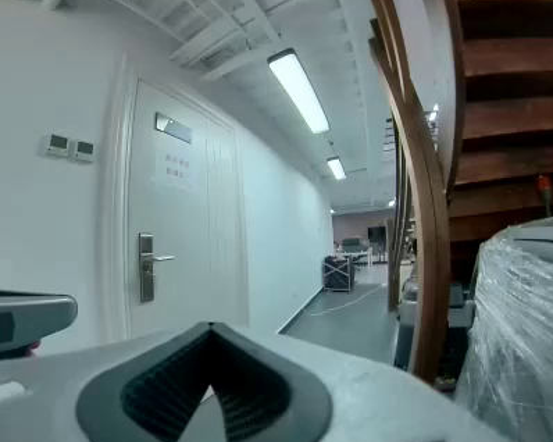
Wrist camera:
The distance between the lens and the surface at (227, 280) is 1.38 m.
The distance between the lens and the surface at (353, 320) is 2.57 m.
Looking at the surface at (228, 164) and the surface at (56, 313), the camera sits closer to the surface at (56, 313).
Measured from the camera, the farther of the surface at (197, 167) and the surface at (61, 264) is the surface at (197, 167).
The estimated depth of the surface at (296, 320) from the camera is 2.65 m.
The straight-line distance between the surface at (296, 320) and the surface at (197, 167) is 2.29 m.
